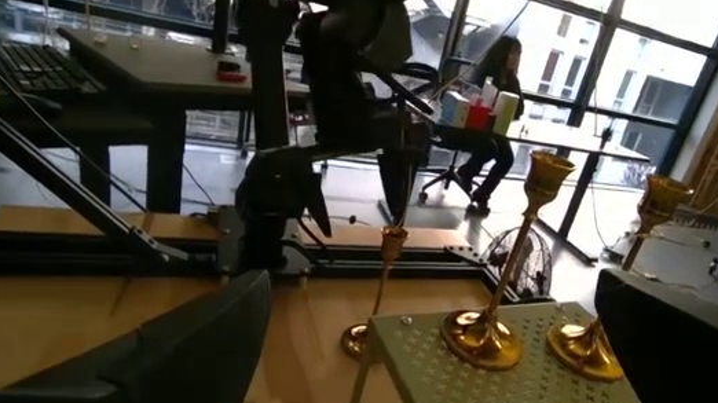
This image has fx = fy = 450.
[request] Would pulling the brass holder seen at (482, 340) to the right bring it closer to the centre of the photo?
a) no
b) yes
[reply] a)
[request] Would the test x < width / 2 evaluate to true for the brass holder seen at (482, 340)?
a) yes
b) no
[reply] b)
